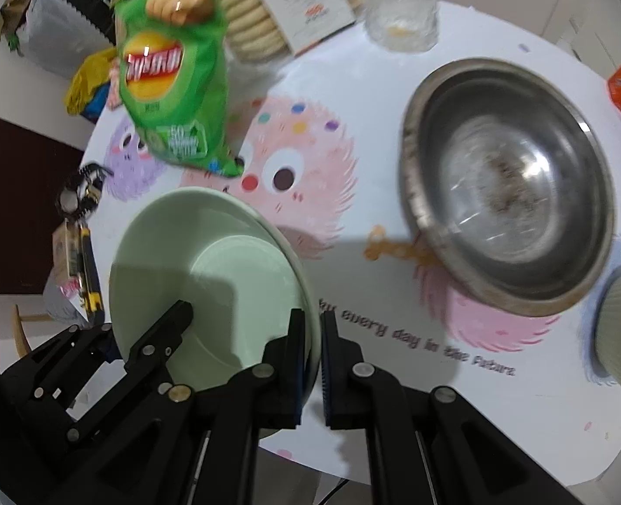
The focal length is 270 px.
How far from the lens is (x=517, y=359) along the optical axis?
0.523 feet

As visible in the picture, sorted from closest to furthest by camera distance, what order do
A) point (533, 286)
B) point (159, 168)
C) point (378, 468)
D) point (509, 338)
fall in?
point (378, 468) → point (533, 286) → point (509, 338) → point (159, 168)

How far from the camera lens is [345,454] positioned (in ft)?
0.616

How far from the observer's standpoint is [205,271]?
0.155 meters

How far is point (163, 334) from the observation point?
0.415 feet

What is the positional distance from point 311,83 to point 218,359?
0.246 m

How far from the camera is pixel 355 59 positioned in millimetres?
213

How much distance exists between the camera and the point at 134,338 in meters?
0.123

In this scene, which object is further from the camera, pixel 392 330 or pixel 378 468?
pixel 392 330

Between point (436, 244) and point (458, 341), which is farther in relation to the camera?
point (458, 341)

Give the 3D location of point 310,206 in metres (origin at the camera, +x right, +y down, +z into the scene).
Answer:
(0.000, -0.037, 0.212)

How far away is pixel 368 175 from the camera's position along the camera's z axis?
0.664ft

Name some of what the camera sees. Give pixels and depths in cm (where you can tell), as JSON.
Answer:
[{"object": "steel basin", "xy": [509, 190], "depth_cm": 16.9}, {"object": "clear plastic container", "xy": [402, 10]}, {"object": "round white table", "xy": [474, 419], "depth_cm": 5.3}]

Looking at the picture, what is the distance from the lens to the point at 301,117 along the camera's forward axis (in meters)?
0.221

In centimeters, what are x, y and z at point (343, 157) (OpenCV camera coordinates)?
(2.7, -7.8, 20.9)

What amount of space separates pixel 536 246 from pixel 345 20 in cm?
28.9

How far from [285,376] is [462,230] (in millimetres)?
168

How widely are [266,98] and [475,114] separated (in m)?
0.193
